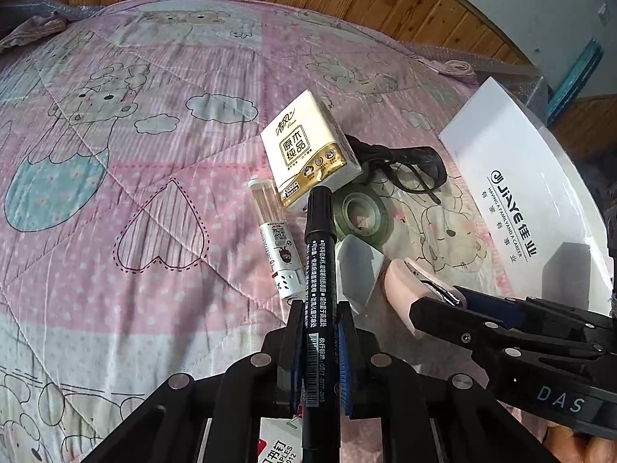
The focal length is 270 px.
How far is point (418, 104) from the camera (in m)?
0.366
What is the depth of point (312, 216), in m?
0.138
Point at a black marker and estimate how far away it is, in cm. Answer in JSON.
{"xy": [320, 404], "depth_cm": 8.6}
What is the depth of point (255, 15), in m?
0.352
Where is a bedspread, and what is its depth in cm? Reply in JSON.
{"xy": [120, 269], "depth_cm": 12.3}
